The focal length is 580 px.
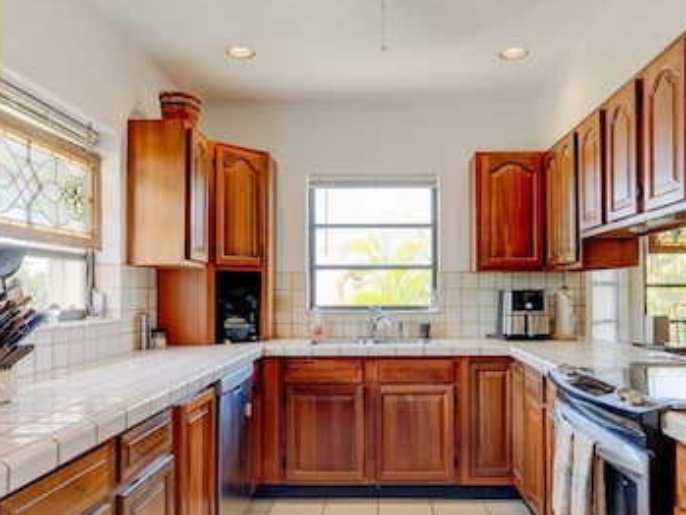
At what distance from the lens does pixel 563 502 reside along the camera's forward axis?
198 centimetres

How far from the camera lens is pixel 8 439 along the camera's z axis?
1.25m

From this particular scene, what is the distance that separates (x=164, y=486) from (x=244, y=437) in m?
1.04

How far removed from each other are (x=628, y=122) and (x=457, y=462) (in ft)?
6.57

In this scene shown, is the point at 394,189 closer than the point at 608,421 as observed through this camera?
No

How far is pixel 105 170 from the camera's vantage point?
3.06 metres

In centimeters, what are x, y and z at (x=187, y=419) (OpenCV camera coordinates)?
(-55, 59, 208)

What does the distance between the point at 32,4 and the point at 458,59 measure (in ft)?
7.00

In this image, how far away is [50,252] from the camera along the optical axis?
2661 millimetres

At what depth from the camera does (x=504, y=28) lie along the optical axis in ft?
9.68

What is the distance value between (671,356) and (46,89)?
9.47 feet

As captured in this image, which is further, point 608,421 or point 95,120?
point 95,120

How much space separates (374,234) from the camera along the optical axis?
4090mm

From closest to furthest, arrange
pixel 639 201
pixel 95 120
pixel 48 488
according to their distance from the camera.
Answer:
pixel 48 488, pixel 639 201, pixel 95 120

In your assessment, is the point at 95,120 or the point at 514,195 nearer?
the point at 95,120

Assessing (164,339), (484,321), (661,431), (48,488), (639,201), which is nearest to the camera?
(48,488)

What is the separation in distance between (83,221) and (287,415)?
1.50 metres

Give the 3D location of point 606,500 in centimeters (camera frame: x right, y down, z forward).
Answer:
(82, 76, 173)

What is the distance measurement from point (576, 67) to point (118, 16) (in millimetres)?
2409

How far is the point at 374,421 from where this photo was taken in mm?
3269

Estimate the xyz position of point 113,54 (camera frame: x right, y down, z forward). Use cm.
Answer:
(-114, -101, 299)

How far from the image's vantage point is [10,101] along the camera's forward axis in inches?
89.1

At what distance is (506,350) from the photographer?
127 inches
